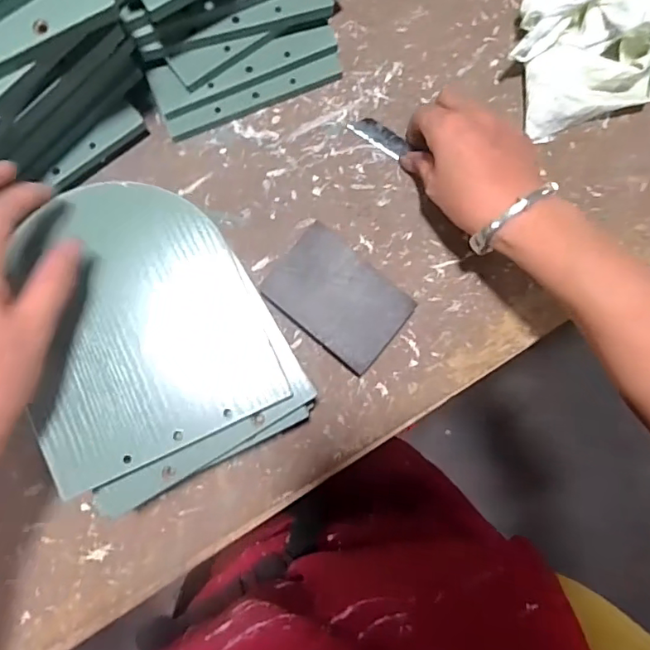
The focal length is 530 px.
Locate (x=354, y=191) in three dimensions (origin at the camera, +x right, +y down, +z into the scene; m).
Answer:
(0.025, -0.109, 0.424)

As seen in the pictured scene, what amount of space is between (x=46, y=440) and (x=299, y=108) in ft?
0.996

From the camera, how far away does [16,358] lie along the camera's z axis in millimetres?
260

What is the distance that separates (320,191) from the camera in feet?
1.382

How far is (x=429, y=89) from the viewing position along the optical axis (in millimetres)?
433

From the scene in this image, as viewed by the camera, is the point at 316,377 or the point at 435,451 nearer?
the point at 316,377

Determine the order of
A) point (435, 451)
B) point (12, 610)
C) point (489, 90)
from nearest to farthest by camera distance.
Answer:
point (12, 610)
point (489, 90)
point (435, 451)

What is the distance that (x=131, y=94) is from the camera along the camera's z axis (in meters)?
0.403

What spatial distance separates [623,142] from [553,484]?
3.145ft

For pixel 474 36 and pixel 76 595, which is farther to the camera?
pixel 474 36

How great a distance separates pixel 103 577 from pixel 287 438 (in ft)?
0.536

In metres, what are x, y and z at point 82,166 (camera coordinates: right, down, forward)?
(-0.182, -0.120, 0.392)

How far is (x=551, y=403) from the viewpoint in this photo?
46.68 inches

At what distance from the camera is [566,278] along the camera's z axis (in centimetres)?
31.4

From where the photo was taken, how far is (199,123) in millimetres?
412

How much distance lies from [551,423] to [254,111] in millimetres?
1033

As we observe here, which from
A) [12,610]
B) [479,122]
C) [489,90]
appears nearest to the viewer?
[479,122]

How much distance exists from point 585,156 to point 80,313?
1.347 feet

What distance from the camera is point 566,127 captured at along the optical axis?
438 mm

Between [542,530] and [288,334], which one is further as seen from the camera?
[542,530]

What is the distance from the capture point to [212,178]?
0.417 metres

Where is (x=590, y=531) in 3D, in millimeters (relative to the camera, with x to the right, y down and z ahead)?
(567, 436, 1148)

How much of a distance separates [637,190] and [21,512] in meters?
0.550
